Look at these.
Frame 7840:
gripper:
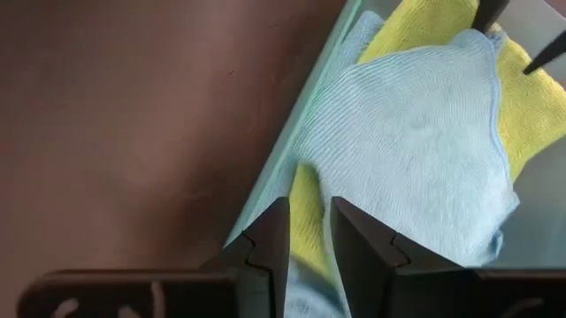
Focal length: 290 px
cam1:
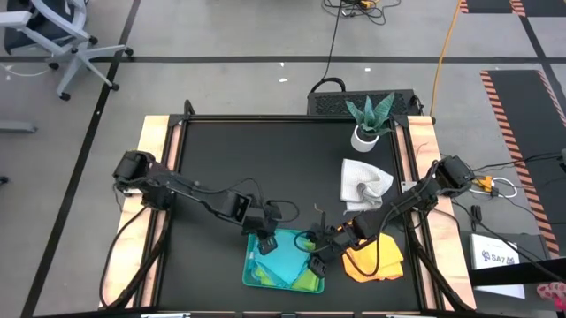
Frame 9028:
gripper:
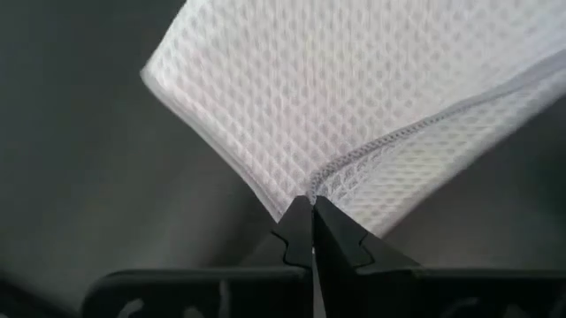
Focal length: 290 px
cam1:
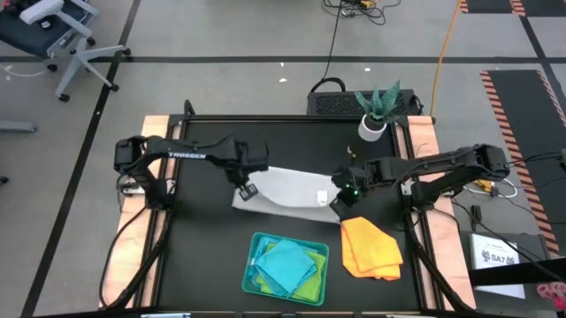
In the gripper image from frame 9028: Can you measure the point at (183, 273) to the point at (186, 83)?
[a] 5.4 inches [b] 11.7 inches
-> [a]
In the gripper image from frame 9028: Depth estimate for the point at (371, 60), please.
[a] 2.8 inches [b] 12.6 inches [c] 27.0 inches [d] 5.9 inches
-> [d]
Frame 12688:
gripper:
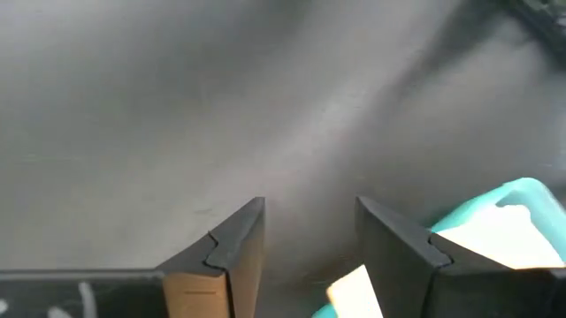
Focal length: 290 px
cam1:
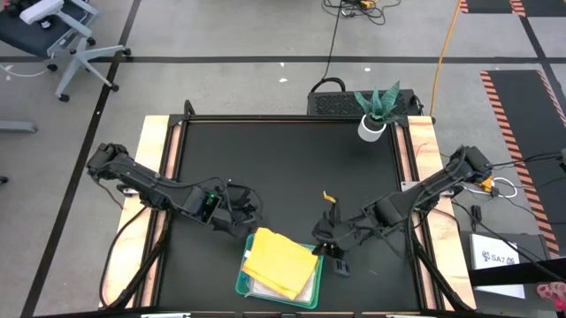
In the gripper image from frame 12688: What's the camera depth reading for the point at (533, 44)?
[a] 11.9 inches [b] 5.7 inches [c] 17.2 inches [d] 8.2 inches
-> [c]
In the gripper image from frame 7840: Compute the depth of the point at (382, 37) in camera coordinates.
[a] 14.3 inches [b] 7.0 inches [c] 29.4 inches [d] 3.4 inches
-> [b]
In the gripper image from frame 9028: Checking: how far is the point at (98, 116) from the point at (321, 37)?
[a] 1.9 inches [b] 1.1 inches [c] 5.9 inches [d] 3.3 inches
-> [c]
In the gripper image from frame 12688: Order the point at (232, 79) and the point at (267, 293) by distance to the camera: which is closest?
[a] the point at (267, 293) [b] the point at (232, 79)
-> [a]
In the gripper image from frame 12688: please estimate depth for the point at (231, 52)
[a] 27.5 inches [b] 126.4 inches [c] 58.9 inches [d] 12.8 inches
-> [d]
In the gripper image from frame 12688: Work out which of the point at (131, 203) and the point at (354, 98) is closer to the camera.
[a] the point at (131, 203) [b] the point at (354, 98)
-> [a]
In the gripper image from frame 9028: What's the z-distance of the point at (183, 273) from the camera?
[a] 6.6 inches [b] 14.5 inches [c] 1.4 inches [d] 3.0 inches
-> [c]
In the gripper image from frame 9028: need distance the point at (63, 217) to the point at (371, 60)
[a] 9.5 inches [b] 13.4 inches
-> [a]
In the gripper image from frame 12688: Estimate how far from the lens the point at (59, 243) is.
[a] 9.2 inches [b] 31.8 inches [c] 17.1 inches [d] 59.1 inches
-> [a]
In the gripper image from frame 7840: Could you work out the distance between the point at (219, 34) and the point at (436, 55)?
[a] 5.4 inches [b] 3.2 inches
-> [a]
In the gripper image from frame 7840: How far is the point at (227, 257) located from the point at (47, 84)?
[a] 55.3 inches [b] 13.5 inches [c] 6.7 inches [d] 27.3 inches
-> [c]
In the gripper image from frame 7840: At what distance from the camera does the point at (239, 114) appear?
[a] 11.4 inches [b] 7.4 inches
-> [b]
